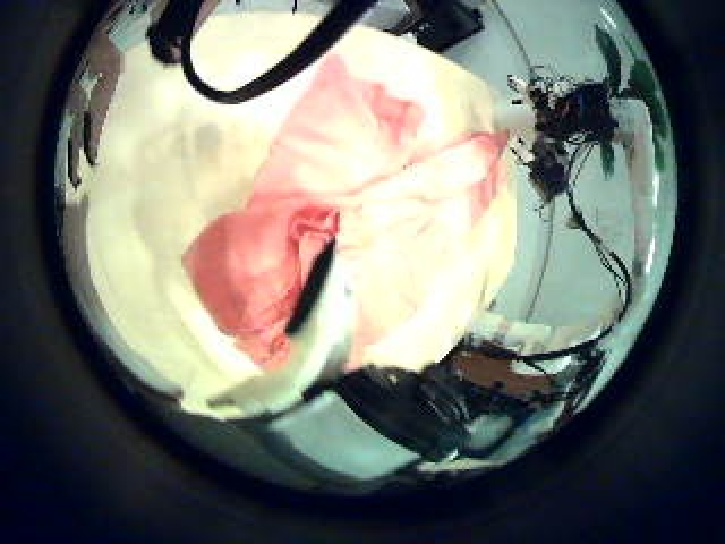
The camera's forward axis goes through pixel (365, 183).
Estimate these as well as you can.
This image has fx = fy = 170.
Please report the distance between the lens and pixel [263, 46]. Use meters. 0.137 meters
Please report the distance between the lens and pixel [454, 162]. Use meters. 0.242 meters
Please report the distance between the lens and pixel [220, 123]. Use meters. 0.120 meters
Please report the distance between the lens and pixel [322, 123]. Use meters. 0.158 meters
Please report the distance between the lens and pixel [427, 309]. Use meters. 0.256 meters
